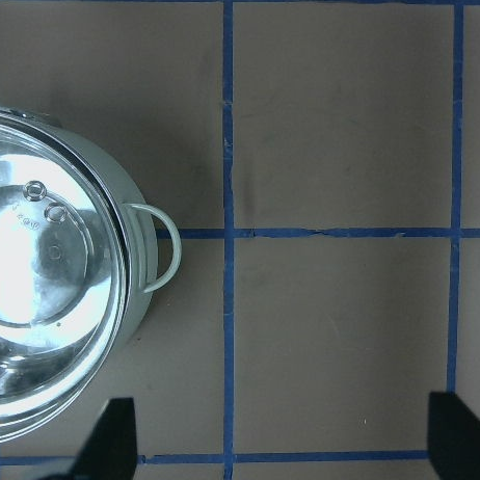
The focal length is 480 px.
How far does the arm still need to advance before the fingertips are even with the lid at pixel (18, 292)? About 286 millimetres.
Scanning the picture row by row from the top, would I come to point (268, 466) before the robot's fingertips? No.
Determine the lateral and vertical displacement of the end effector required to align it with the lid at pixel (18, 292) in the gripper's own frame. 222 millimetres left, 32 millimetres down.
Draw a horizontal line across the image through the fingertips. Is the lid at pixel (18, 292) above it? Yes.
